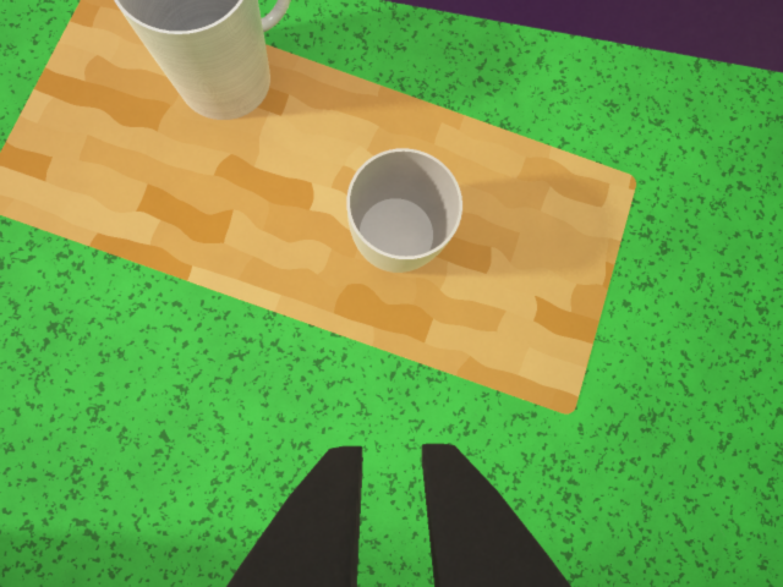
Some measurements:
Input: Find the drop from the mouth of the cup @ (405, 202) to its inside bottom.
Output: ~78 millimeters
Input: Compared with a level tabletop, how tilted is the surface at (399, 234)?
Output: ~0°
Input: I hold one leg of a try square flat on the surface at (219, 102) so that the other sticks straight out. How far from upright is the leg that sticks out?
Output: ~87°
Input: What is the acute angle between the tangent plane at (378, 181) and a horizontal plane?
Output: ~84°
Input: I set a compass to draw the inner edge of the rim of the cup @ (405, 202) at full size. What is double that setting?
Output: ~78 millimeters
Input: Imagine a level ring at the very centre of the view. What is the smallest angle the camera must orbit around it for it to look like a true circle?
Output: ~11°
